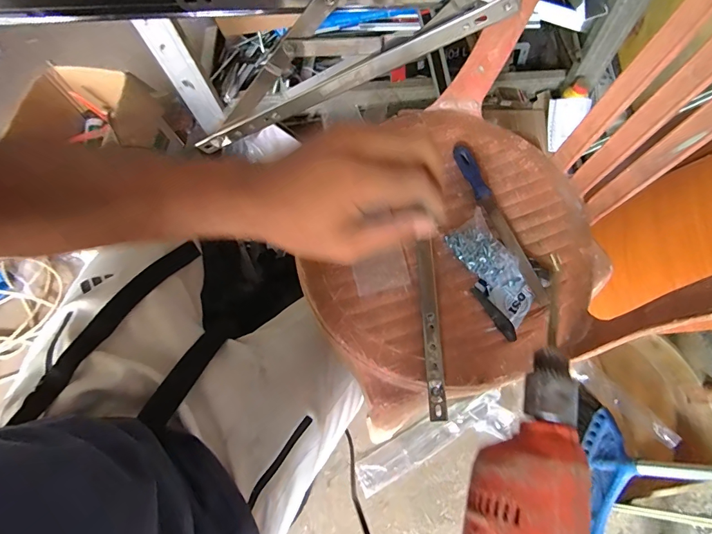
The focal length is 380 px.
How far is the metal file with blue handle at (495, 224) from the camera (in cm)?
48.5
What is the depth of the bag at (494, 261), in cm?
45.8
